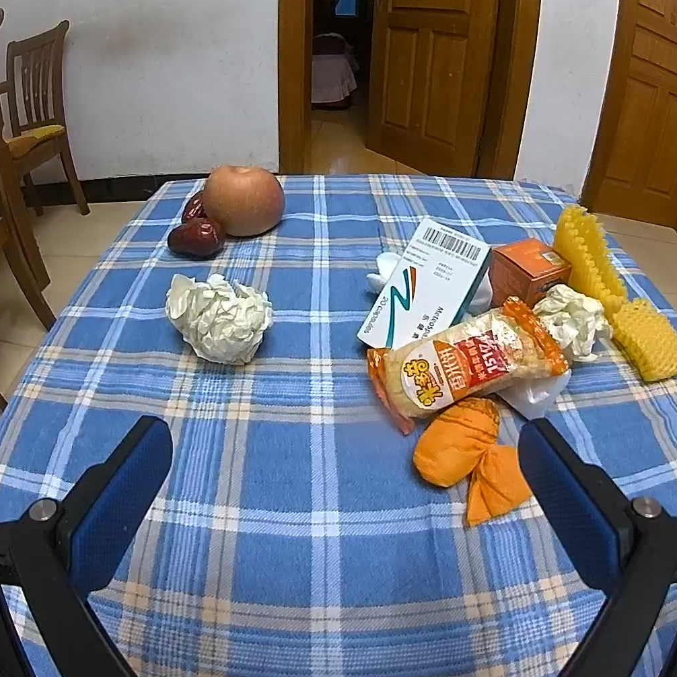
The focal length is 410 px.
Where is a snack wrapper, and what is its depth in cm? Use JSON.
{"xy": [505, 346], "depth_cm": 20.8}
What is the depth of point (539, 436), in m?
0.10
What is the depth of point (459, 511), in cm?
17.8
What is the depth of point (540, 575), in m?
0.15
